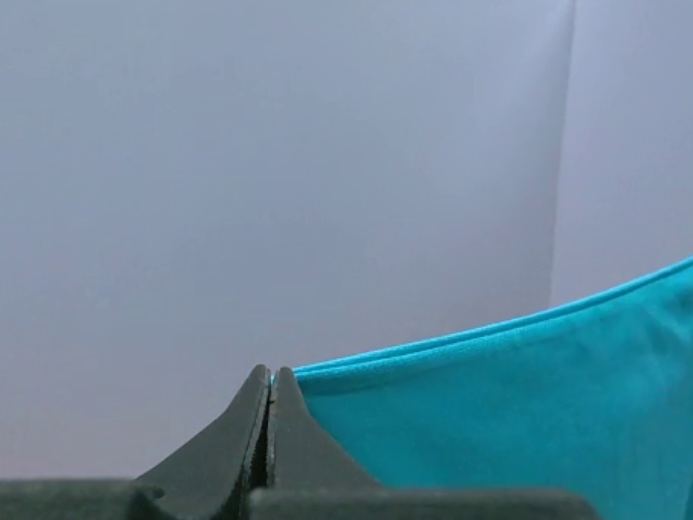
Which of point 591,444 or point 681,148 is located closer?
point 591,444

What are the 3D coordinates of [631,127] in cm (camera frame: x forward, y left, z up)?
(98.3, -44.3, 20.5)

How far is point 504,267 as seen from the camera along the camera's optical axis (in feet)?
3.41

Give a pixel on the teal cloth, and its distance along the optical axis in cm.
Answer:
(536, 406), 16.5 cm

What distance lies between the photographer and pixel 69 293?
2.197 feet

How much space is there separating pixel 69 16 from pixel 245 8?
206 mm

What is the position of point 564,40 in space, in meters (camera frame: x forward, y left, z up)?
(1.027, -0.353, 0.355)

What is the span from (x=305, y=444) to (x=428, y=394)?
0.07 meters

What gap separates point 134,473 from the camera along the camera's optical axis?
2.454ft

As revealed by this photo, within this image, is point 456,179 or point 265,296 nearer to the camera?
point 265,296

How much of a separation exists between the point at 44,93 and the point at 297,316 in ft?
1.38

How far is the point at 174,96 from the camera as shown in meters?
0.70

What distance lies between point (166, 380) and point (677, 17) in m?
0.88

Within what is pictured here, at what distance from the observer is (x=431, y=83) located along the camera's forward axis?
89.7 centimetres

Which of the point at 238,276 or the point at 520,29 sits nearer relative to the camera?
the point at 238,276

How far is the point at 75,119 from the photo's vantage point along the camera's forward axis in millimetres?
645

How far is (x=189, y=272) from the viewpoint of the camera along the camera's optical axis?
74.3 cm

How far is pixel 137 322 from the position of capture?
2.359 ft
